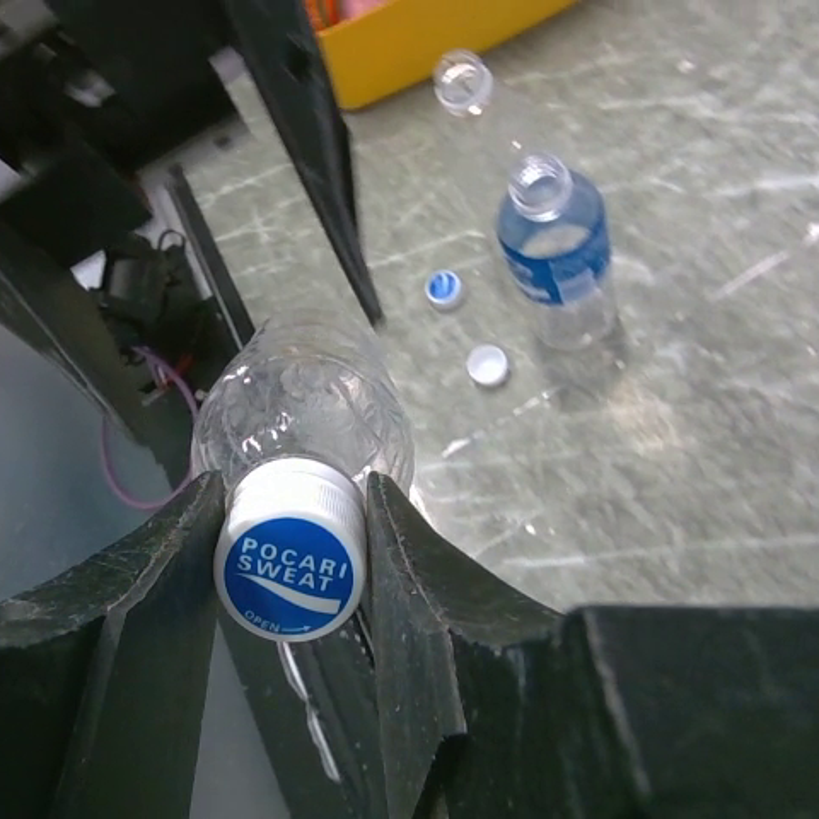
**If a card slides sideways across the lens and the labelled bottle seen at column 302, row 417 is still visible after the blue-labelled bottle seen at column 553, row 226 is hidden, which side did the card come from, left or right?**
Right.

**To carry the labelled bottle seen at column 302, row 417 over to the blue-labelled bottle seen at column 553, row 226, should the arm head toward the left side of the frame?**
No.

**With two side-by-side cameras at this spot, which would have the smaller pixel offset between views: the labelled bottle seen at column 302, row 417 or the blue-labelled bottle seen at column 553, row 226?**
The blue-labelled bottle.

